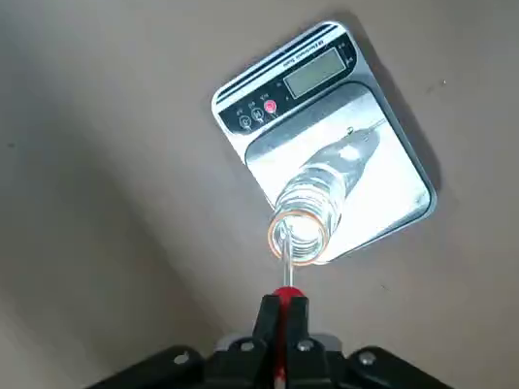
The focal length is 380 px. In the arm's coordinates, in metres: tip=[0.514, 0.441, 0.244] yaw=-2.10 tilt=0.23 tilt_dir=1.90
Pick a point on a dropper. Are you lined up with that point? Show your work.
Dropper: at (283, 298)
Where the gripper would land: (316, 226)
Gap right in the image ≈ 0.000 m
Gap up in the image ≈ 0.013 m, after correcting for the viewing angle (in raw pixels, the point is below the landing spot)
Image right, in the arm's axes = (cos(yaw), sin(yaw)) = (cos(-2.10), sin(-2.10)) = (-0.505, -0.863)
Image up, in the arm's axes = (-sin(yaw), cos(yaw)) = (0.863, -0.505)
Move = gap right × image right + gap up × image up = 0.000 × (-0.505, -0.863) + 0.013 × (0.863, -0.505) = (0.011, -0.007) m
Target = tip + move = (0.514, 0.441) + (0.011, -0.007) = (0.525, 0.434) m
Length of the move = √(0.011² + (-0.007)²) = 0.013 m
Lined up (within 0.02 m)? 0.013 < 0.02, so yes
